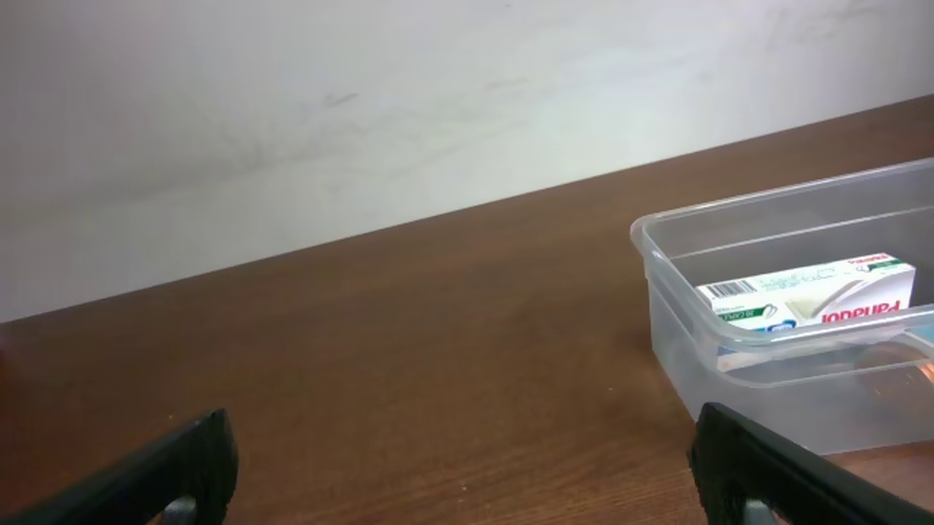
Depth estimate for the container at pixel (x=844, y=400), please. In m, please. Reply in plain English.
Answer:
Roughly 0.222m.
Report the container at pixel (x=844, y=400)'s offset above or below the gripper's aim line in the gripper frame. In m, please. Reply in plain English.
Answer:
The gripper should go 0.084m down.
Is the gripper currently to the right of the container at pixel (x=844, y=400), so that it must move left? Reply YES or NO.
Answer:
NO.
